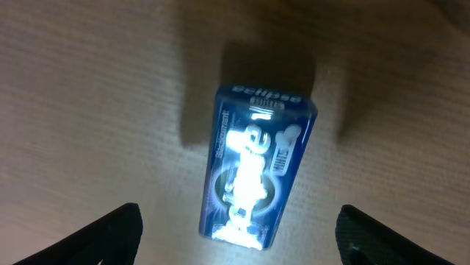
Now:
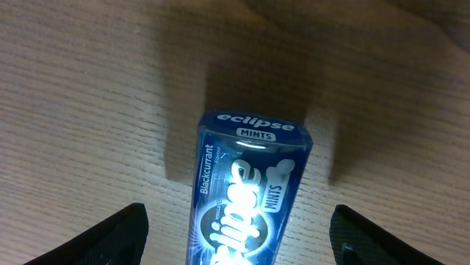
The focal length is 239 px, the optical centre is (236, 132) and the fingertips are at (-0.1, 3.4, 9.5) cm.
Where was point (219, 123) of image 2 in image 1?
[234, 94]
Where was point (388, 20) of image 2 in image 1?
[391, 2]
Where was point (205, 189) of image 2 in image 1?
[220, 153]
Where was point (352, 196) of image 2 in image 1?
[356, 161]
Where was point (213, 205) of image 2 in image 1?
[226, 168]
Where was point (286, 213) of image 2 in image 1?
[292, 176]
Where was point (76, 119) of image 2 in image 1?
[101, 92]
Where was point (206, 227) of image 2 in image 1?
[220, 188]
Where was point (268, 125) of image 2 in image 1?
[277, 97]
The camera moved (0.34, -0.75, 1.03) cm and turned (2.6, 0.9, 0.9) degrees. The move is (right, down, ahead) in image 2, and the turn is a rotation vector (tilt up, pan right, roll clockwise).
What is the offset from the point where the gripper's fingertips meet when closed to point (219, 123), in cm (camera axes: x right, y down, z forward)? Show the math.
Same point in image 1: (234, 94)
Lens distortion: small
With the camera's turn undone = (234, 94) rotated by (-2.6, -0.9, -0.9) degrees = (230, 105)
Parallax in y = 105 - 123 = -18 px
Pixels from centre = 105 - 132 = -27 px
Depth = (focal length × move down - pixels from centre × move ahead) / parallax = (239 × (-0.75) - (-27) × 1.03) / (-18) = (-179.25 - (-27.81)) / (-18) = -151.44 / (-18) = 8.4 cm
Right of the camera = (x - centre x) × depth / focal length = (219 - 236) × 8.4 / 239 = -0.6 cm
Down from the camera = (y - centre y) × depth / focal length = (123 - 132) × 8.4 / 239 = -0.3 cm
Offset = (right, down, depth) - fingertips = (-0.6, -0.3, 8.4) - (-0.1, 3.4, 9.5) = (-0.5, -3.7, -1.1) cm
Would the fingertips close on that exact spot? no
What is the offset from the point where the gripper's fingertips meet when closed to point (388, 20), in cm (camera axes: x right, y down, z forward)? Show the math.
Same point in image 1: (391, 2)
Lens distortion: small
With the camera's turn undone = (391, 2) rotated by (-2.6, -0.9, -0.9) degrees = (380, 15)
Parallax in x = 380 - 388 = -8 px, too small to triangulate
Estimated depth ≈ 8.0 cm
Right of the camera = (x - centre x) × depth / focal length = (388 - 236) × 8.0 / 239 = 5.1 cm
Down from the camera = (y - centre y) × depth / focal length = (20 - 132) × 8.0 / 239 = -3.7 cm
Offset = (right, down, depth) - fingertips = (5.1, -3.7, 8.0) - (-0.1, 3.4, 9.5) = (5.2, -7.1, -1.5) cm
Would the fingertips close on that exact spot? no
